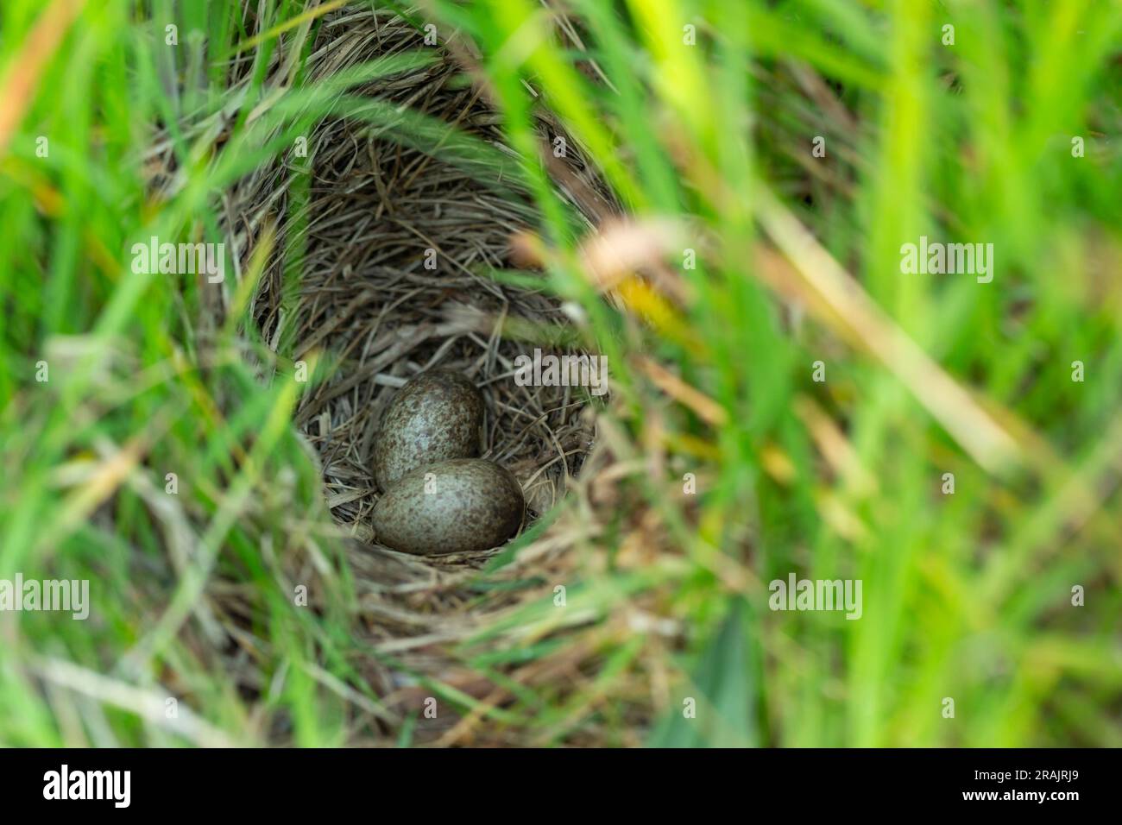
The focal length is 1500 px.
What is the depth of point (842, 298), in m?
0.147
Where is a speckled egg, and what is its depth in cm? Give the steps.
Pixel: (450, 508)
Edge pixels: (373, 522), (522, 496)
Size in the image = √((522 - 373)² + (522 - 496)²) = 151 px
Actual size ≈ 2.2 cm
Distance from the camera = focal length × actual size / size in the image = 1500 × 2.2 / 151 = 21.9 cm
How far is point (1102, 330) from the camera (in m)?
0.152
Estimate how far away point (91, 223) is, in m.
0.159
